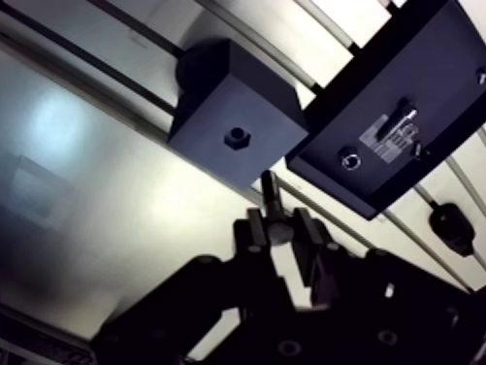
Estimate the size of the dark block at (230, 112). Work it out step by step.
True size ≈ 9.7 cm
Endpoints: (193, 163), (266, 66)
Size in pixels = √((266 − 193)² + (163 − 66)²) = 121 px
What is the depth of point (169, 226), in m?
0.419
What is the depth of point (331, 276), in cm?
11.6
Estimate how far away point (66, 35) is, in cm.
28.3
